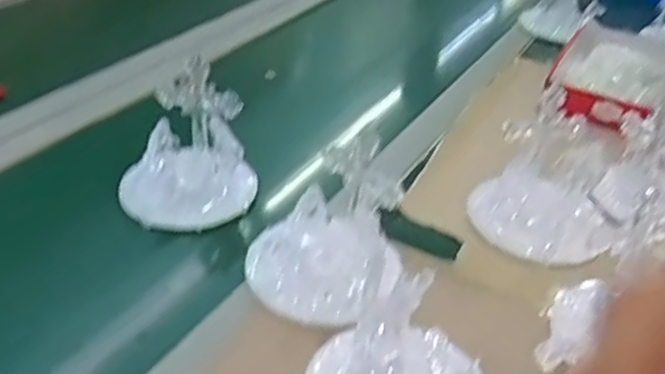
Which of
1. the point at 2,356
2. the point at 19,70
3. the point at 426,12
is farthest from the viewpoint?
the point at 426,12

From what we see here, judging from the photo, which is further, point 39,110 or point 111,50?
point 111,50

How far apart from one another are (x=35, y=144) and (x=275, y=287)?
31.1 centimetres

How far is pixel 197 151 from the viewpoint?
0.71m

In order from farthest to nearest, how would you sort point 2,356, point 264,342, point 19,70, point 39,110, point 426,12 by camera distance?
point 426,12, point 19,70, point 39,110, point 2,356, point 264,342

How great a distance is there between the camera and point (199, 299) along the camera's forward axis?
68.9cm

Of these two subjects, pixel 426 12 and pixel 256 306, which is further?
pixel 426 12

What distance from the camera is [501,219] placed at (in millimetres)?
664

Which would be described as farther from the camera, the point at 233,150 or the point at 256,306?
the point at 233,150

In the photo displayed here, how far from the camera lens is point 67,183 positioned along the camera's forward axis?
2.179ft

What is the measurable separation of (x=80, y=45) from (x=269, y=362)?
1210 millimetres

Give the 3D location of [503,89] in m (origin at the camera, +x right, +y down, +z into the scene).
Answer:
(0.243, -0.138, 0.987)

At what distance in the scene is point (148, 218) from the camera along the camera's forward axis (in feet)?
2.13

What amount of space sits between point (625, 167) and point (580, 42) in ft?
1.03

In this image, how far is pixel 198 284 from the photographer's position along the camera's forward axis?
68.8 cm

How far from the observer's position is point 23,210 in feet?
2.13

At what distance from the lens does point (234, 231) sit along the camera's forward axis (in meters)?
0.71

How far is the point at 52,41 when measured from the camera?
149.1cm

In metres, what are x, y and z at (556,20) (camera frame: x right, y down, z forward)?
(0.362, -0.270, 1.123)

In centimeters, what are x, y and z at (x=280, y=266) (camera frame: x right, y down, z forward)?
(-4.3, 6.6, 57.3)

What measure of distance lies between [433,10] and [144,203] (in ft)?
3.96

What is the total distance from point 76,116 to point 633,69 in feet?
2.30

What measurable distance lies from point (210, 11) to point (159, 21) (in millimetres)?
116
